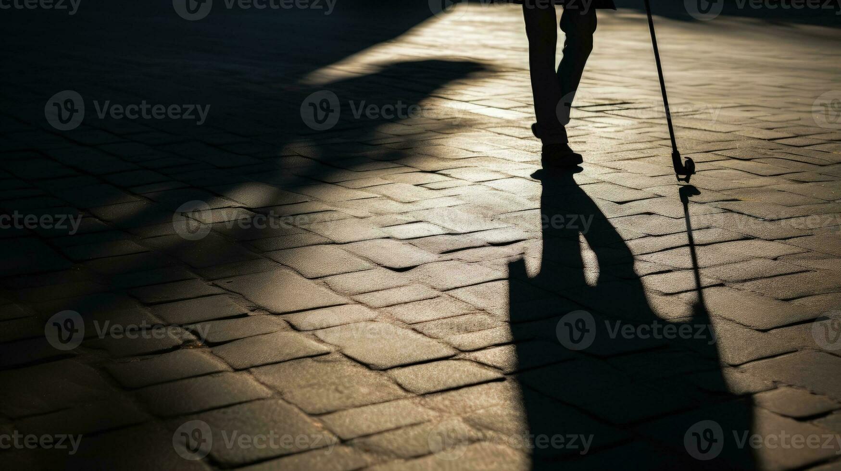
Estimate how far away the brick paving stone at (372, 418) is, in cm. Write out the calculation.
Endpoints: (328, 428), (426, 407)
Actual size ≈ 26.7 cm
Size in the image = √((426 − 328)² + (428 − 407)²) = 100 px
Focal length ≈ 870 px
Depth = focal length × actual size ÷ size in the image = 870 × 26.7 ÷ 100 = 232.3 cm
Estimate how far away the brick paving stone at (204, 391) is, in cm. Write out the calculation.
Endpoints: (146, 404), (258, 383)
Actual size ≈ 32.6 cm
Size in the image = √((258 − 146)² + (404 − 383)²) = 114 px
Depth = focal length × actual size ÷ size in the image = 870 × 32.6 ÷ 114 = 248.8 cm
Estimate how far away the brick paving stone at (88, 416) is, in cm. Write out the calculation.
Endpoints: (21, 431), (135, 406)
Actual size ≈ 31.1 cm
Size in the image = √((135 − 21)² + (431 − 406)²) = 117 px
Depth = focal length × actual size ÷ size in the image = 870 × 31.1 ÷ 117 = 231.3 cm
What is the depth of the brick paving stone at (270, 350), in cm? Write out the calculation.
Endpoints: (213, 352), (329, 349)
Actual size ≈ 36.6 cm
Size in the image = √((329 − 213)² + (352 − 349)²) = 116 px
Depth = focal length × actual size ÷ size in the image = 870 × 36.6 ÷ 116 = 274.5 cm
